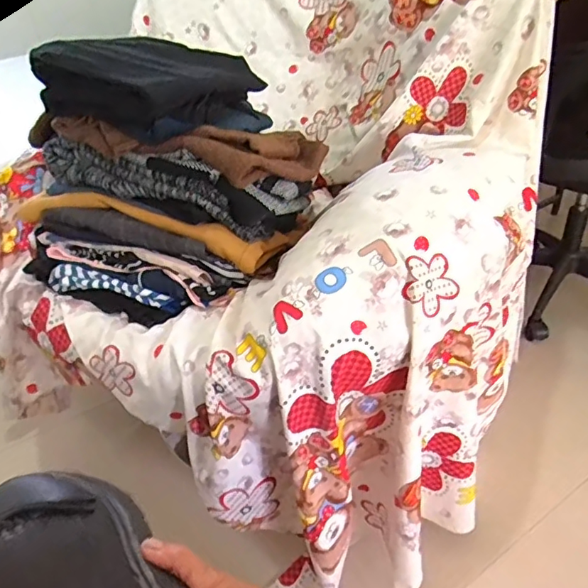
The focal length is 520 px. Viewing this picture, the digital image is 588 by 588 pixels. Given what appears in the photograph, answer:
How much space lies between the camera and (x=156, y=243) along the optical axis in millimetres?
713

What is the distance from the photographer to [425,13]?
0.818 meters

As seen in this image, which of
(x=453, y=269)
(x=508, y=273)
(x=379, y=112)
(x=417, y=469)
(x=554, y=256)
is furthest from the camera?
(x=554, y=256)

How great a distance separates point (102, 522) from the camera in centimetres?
38.9

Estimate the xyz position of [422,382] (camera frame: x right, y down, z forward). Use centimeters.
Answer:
(16.8, 11.5, 67.8)

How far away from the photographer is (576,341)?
1205 millimetres

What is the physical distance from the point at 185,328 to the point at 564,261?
3.413 ft

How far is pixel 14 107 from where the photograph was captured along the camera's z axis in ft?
3.634

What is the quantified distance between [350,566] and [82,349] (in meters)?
0.549

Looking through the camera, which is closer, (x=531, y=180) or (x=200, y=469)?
(x=200, y=469)

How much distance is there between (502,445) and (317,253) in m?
0.716

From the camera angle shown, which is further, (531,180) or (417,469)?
(531,180)

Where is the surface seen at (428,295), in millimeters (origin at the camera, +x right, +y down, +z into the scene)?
(157, 2, 608)

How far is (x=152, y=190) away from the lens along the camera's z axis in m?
0.699

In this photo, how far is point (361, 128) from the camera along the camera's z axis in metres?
0.884

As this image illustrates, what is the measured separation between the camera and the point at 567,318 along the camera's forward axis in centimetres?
122.9

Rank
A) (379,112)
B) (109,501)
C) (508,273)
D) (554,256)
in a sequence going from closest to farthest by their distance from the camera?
(109,501)
(508,273)
(379,112)
(554,256)

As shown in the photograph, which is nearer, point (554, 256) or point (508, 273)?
point (508, 273)

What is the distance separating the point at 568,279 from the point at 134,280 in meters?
1.075

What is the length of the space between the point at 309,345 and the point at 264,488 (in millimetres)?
279

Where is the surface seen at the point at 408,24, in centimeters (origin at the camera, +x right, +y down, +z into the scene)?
(18.5, -43.6, 84.0)

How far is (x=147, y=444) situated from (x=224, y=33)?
2.681ft

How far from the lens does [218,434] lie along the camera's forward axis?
0.678m
